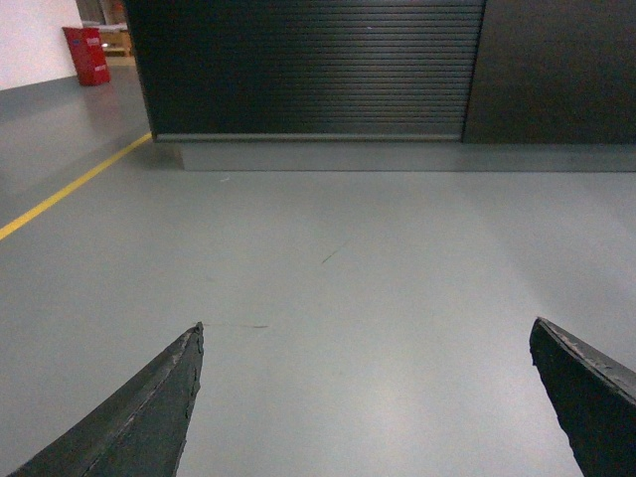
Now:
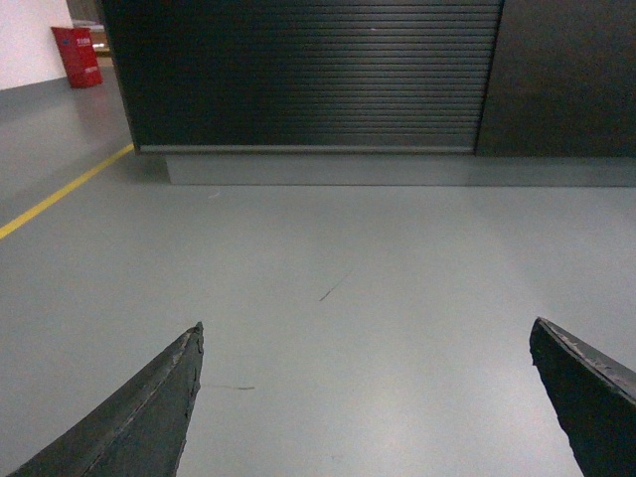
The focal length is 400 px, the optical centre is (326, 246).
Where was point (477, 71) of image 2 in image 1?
[463, 65]
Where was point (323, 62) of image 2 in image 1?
[325, 57]
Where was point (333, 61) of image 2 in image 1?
[334, 56]
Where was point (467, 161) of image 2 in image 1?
[455, 148]
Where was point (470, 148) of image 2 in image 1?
[458, 136]
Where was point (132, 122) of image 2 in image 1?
[151, 112]
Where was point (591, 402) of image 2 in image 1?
on the gripper
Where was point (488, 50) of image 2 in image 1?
[472, 46]
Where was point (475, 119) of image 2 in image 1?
[462, 109]
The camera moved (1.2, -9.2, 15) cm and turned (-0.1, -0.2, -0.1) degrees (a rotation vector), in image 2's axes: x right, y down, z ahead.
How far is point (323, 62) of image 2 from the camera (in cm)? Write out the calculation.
Same point in image 1: (325, 57)
Lens distortion: small
Without the rotation = (325, 57) rotated by (0.1, 0.2, 0.1) degrees = (327, 56)
Disparity in y = 56 - 62 = -6 px, too small to triangulate
Depth by eye ≈ 137.3 cm
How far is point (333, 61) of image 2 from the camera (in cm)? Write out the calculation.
Same point in image 1: (334, 56)
Lens distortion: small
Without the rotation = (334, 56) rotated by (0.1, 0.2, 0.1) degrees = (336, 55)
Disparity in y = 55 - 61 = -6 px, too small to triangulate
Depth by eye ≈ 137.0 cm
